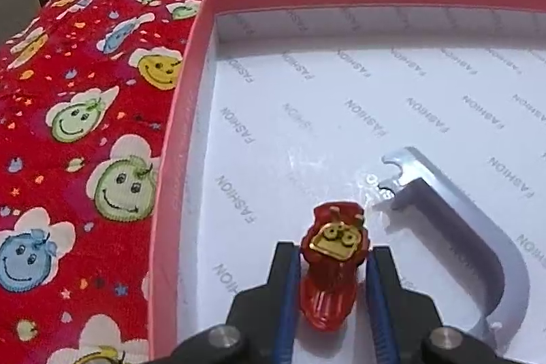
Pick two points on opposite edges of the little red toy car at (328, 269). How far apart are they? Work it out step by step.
Physical size ~ 4.0 cm
Edge pixels: (313, 328), (346, 201)
Size in the image = sqrt((346 - 313)**2 + (328 - 201)**2) = 131 px
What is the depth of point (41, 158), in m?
0.15
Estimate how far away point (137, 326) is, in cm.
11.4
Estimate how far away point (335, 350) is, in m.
0.11
